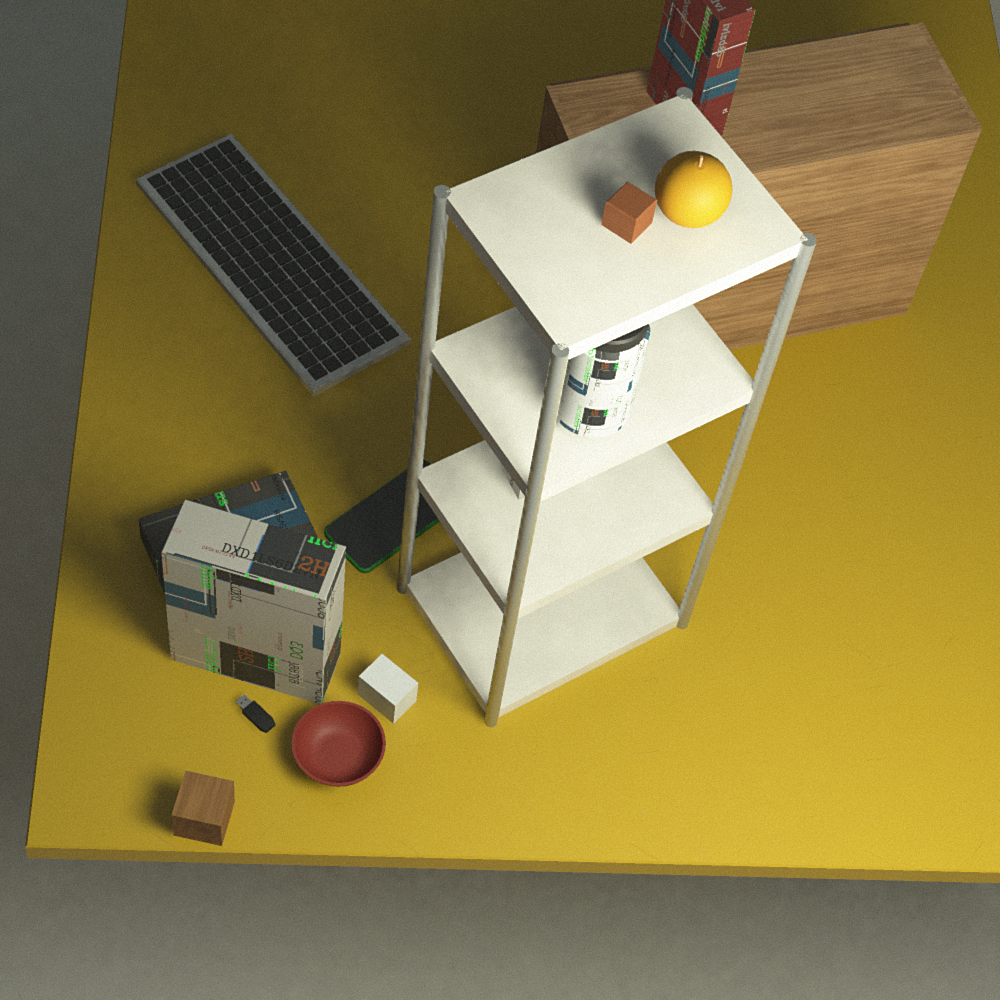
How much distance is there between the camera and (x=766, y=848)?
2047 mm

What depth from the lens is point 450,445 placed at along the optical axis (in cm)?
226.9

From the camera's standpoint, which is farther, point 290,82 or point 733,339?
point 290,82

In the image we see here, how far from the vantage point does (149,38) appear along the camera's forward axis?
255.0cm

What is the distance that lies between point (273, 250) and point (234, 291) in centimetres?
7.1

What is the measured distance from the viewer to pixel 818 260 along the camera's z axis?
2.274m

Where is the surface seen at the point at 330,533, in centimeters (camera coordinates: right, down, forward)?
(-17.6, 3.5, 218.6)

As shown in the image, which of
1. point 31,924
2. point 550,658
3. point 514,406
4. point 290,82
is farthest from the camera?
point 31,924

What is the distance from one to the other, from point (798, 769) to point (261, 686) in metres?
0.540

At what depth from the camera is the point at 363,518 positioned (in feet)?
7.216

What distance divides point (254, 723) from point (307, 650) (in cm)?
11.5

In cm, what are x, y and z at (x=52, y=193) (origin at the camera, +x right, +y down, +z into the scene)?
(-74.2, -50.8, 349.5)

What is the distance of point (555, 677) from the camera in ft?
6.916

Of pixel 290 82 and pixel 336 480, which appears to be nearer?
pixel 336 480

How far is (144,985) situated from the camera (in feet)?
9.143

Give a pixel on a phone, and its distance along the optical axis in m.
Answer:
(378, 524), 2.197 m

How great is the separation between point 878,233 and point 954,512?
1.024ft

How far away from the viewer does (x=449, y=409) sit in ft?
7.526

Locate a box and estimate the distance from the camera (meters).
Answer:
(701,54), 2.022 meters
